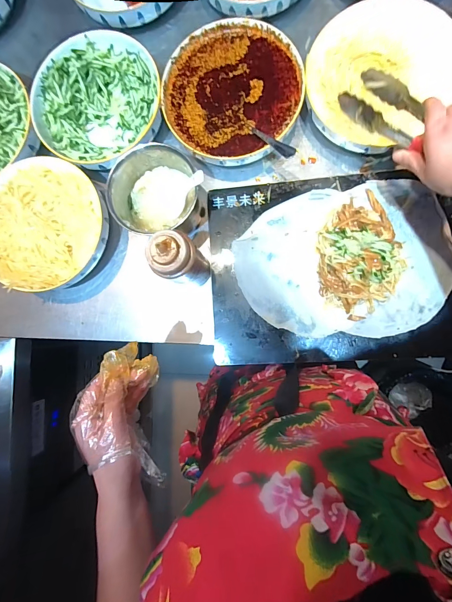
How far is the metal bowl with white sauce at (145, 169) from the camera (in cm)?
50.9
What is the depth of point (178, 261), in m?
0.427
